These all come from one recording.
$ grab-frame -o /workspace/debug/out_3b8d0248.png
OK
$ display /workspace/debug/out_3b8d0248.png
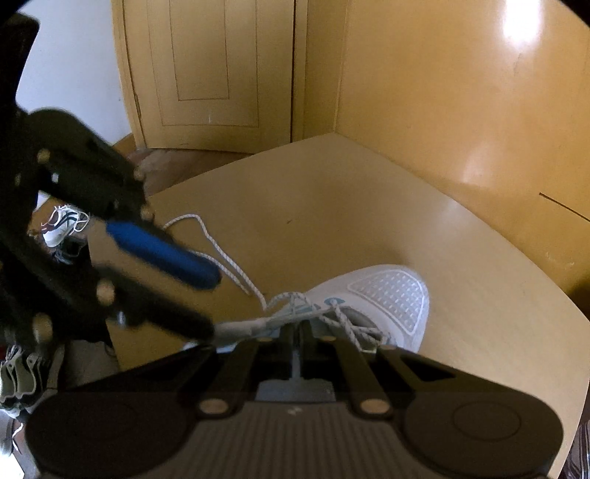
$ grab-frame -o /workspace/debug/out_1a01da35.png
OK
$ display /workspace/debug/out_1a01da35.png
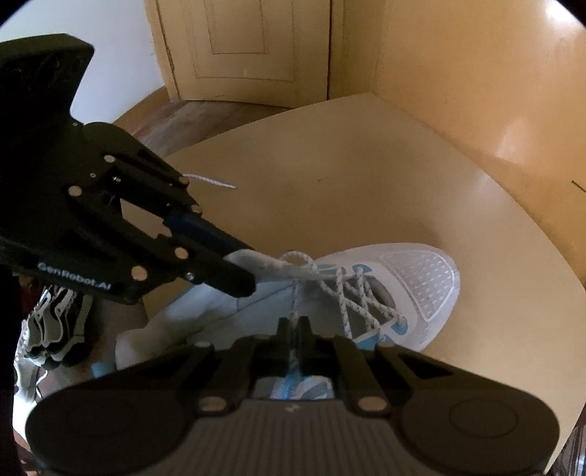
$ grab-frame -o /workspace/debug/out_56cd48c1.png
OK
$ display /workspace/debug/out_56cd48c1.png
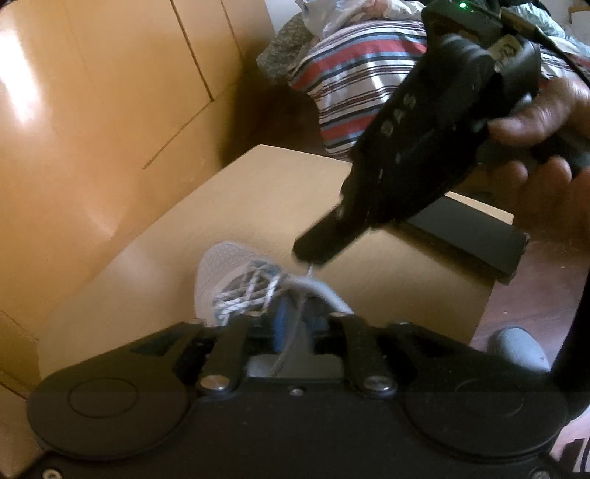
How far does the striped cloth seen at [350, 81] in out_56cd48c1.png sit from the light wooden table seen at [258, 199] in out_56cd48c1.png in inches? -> It comes to 13.0 inches.
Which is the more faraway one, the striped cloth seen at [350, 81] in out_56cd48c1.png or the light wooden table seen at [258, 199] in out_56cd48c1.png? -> I'd go with the striped cloth.
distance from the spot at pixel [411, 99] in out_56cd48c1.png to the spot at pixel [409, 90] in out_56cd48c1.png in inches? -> Best guess: 0.2 inches.
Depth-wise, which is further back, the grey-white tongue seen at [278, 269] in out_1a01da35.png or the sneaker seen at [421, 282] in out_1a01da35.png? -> The sneaker lies farther out.
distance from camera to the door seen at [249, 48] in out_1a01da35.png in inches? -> The depth is 32.3 inches.
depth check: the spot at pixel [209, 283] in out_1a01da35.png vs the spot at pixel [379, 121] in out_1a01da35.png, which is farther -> The spot at pixel [379, 121] in out_1a01da35.png, it's more distant.
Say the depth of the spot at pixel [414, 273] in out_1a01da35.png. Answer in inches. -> Looks like 7.3 inches.
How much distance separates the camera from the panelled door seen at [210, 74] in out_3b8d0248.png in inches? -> It's 33.1 inches away.
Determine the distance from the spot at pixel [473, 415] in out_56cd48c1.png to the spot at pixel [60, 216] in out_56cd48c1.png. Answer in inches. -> That's roughly 21.1 inches.
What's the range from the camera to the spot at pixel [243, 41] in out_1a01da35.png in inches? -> I'd say 31.4 inches.
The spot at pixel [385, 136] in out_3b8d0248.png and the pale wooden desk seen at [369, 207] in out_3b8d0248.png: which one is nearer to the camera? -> The pale wooden desk seen at [369, 207] in out_3b8d0248.png, by the look of it.
